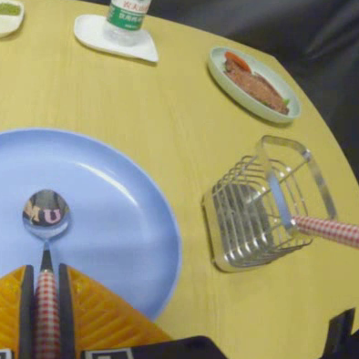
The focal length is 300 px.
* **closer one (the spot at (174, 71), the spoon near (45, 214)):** spoon near (45, 214)
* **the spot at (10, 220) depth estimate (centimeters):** 19.9
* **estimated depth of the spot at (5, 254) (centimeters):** 18.3
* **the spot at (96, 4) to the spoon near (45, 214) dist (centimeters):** 59.4
